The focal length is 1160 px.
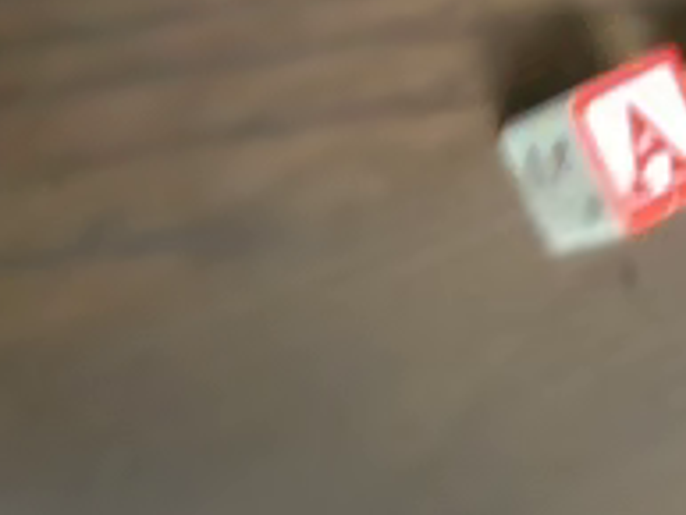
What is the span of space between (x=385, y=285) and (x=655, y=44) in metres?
0.09

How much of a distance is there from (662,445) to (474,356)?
53 mm

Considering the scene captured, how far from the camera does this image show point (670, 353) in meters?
0.27

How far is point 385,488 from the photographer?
238 mm

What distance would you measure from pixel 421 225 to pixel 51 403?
0.277ft

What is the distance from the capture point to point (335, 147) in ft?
0.80

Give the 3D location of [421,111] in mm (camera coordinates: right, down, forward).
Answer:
(17, -31, 251)

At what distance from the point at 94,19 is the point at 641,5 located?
0.416 feet

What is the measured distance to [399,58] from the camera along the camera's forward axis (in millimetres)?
250

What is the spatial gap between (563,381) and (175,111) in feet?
0.33

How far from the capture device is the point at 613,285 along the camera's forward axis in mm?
263

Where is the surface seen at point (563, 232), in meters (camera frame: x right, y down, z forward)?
(0.048, -0.005, 0.249)

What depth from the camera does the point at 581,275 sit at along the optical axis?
0.26 m

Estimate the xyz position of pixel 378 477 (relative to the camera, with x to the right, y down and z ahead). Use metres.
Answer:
(0.008, 0.046, 0.237)

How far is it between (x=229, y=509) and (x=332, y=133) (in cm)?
8.0

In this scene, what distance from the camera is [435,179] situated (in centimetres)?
25.0

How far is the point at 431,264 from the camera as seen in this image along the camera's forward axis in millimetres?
247

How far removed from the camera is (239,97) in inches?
9.34
